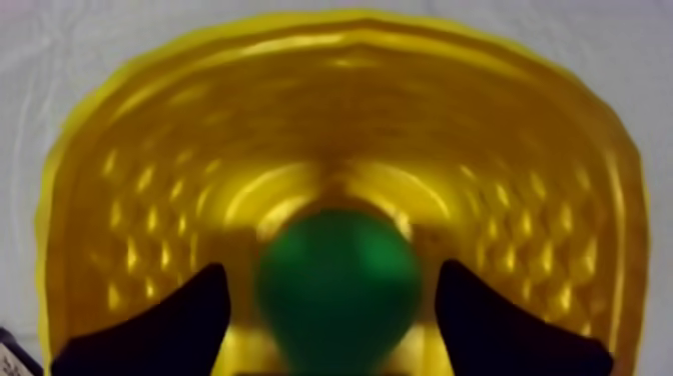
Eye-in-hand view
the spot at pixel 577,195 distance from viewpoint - 4.8 inches
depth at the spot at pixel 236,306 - 7.2 inches
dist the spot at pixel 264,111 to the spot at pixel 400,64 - 2.1 inches
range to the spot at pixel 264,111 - 5.6 inches
